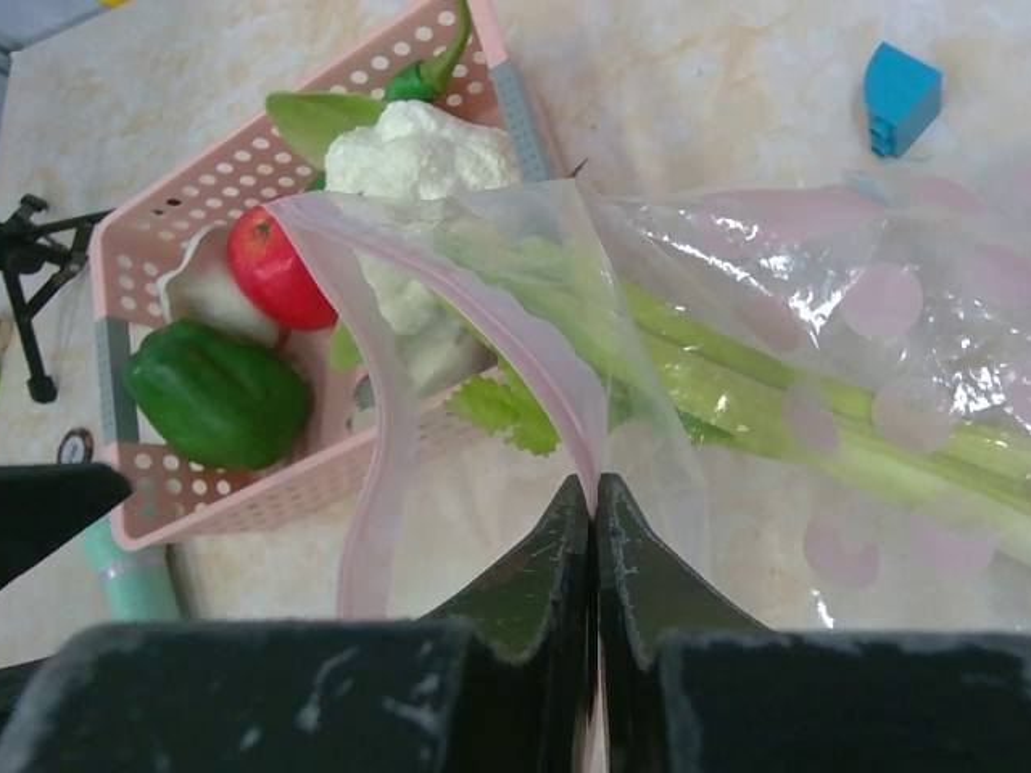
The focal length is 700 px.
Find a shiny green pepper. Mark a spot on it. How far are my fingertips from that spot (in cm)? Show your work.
Where the fingertips would meet: pixel (595, 487), depth ≈ 14.9 cm
Shiny green pepper: pixel (223, 398), depth ≈ 38.0 cm
Ahead = object depth − fingertip depth = 38.0 − 14.9 = 23.1 cm
Right of the fingertips ≈ -21.1 cm
Down from the fingertips ≈ -1.7 cm
Straight-line distance = √(ahead² + right² + down²) = √(23.1² + (-21.1)² + (-1.7)²) = 31.3 cm
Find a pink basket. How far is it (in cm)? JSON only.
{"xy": [264, 491], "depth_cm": 34.2}
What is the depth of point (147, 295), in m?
0.44
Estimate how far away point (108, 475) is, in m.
0.21
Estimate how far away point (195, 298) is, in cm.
40.1
